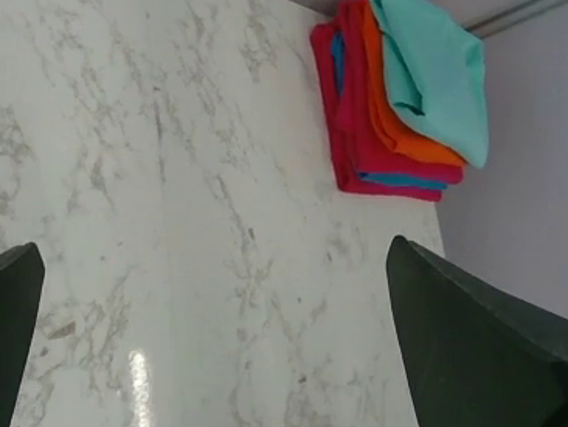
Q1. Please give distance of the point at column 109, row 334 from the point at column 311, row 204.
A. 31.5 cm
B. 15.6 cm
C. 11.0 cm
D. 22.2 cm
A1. A.

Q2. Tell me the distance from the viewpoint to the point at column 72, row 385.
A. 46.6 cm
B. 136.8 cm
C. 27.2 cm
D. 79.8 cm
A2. A.

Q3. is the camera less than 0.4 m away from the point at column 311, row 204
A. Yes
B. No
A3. B.

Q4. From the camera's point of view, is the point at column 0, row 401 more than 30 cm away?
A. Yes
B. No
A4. B.

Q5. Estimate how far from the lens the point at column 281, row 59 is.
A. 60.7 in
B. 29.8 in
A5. B.

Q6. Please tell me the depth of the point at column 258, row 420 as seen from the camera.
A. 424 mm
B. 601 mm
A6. B.

